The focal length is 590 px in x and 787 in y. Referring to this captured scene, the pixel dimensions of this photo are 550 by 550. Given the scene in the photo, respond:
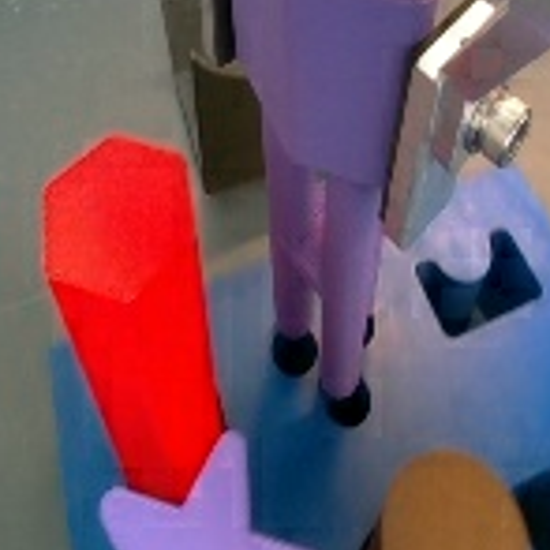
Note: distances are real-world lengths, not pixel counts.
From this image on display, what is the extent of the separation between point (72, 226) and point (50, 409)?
6.49 inches

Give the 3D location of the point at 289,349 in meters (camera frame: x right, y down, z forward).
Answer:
(0.006, 0.023, 0.245)

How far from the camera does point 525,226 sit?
0.894 ft

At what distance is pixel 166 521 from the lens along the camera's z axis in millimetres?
112

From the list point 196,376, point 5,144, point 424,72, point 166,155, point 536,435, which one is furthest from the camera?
point 5,144

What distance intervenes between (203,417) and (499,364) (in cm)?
12.5

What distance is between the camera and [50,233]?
0.142 metres

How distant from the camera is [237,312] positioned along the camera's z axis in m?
0.251

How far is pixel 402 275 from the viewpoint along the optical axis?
0.260 metres

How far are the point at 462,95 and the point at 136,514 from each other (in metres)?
0.086

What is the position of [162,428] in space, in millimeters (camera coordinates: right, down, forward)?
(-33, 34, 176)

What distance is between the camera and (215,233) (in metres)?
0.332

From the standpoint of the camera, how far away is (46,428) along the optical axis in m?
0.281

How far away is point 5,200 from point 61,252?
0.230 metres

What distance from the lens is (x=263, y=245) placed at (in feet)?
1.079

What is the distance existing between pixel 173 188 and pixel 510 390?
0.158 meters

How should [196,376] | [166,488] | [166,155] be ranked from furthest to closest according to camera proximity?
[166,488] > [196,376] > [166,155]

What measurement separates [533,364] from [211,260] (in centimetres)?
16.8

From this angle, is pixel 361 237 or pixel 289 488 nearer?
pixel 361 237

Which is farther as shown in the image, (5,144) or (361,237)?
(5,144)

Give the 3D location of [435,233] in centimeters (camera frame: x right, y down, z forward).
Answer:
(7.7, -1.5, 27.9)

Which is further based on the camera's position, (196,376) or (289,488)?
(289,488)

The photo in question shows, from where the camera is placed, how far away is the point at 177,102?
1.241 feet
